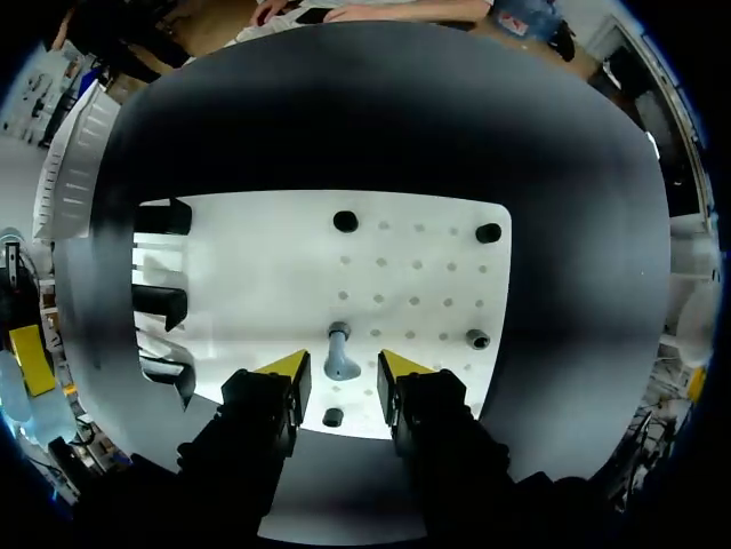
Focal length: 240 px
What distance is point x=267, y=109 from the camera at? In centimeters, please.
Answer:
14.6cm
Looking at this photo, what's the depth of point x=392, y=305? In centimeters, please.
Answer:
13.1cm
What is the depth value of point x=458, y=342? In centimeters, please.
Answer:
12.8cm
